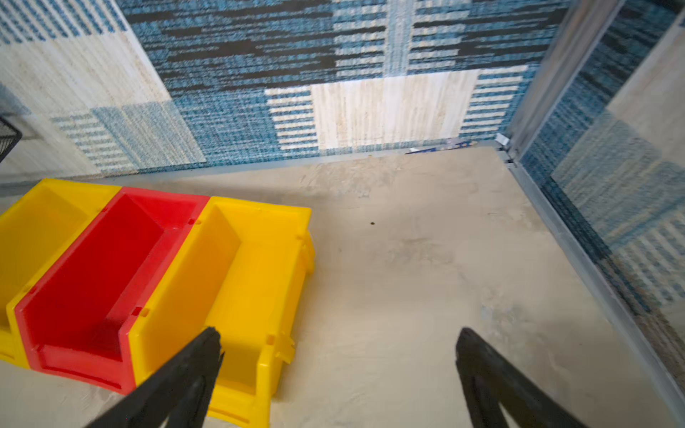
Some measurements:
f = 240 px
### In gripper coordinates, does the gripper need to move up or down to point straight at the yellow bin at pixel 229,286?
down

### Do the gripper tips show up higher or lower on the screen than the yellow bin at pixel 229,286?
Lower.

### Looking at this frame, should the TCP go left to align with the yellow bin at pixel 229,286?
Yes.

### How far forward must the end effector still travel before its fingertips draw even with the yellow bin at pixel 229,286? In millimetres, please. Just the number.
160

